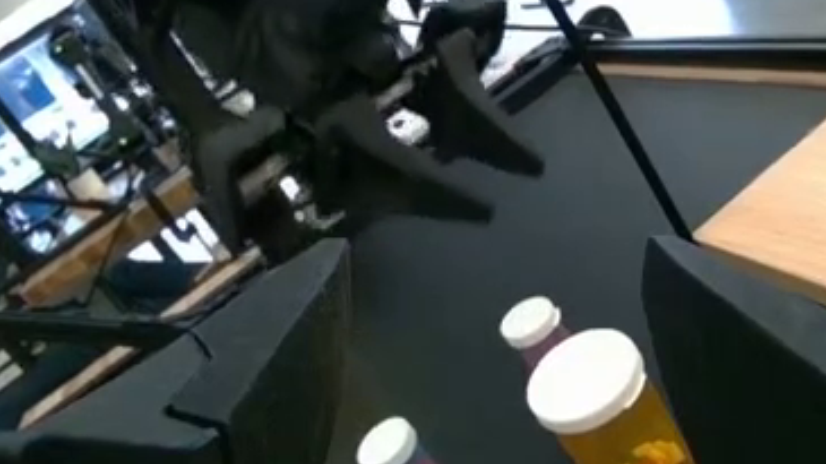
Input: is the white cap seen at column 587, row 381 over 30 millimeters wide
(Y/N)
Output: Y
